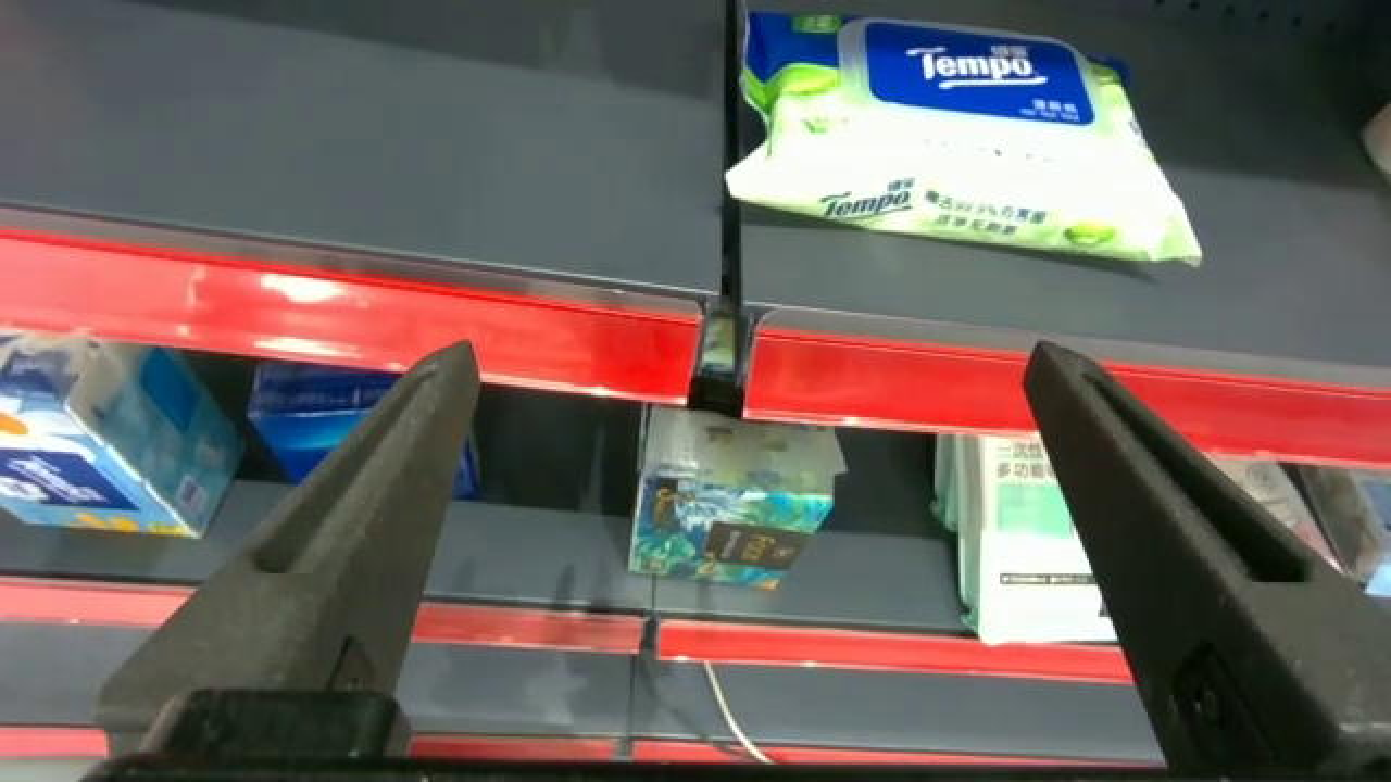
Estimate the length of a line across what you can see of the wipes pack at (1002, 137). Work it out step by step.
True span ≈ 16.4 cm
Opposite edges: (756, 109), (1151, 155)
Apparent span = √((1151 - 756)² + (155 - 109)²) = 398 px
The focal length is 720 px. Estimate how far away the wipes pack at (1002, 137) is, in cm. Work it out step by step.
Distance from the camera = focal length · true span / apparent span = 720 · 16.4 / 398 = 29.7 cm
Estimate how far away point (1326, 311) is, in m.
0.322
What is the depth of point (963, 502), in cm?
63.4
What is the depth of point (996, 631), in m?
0.618
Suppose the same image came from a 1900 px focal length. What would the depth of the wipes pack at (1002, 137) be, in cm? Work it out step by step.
Distance from the camera = focal length · true span / apparent span = 1900 · 16.4 / 398 = 78.3 cm
